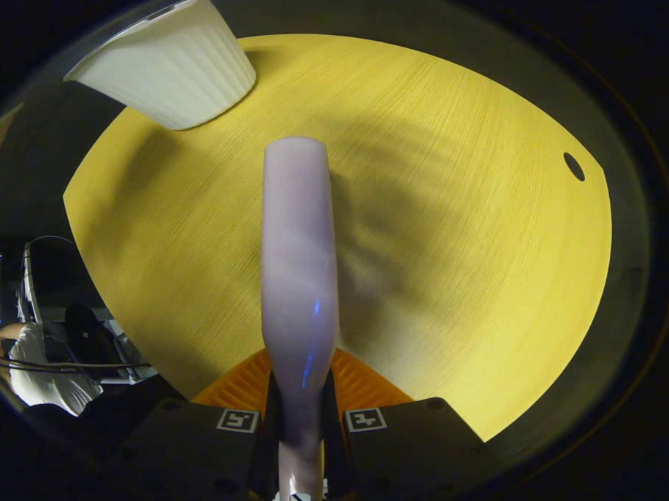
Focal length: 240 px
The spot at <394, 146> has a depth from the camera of 15 centimetres.
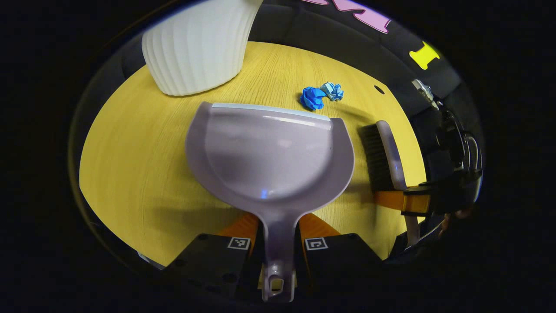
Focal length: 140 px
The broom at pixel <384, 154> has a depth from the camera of 19 centimetres.
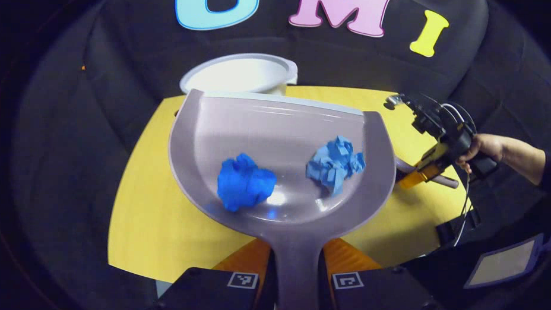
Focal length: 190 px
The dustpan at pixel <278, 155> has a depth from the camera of 16 centimetres.
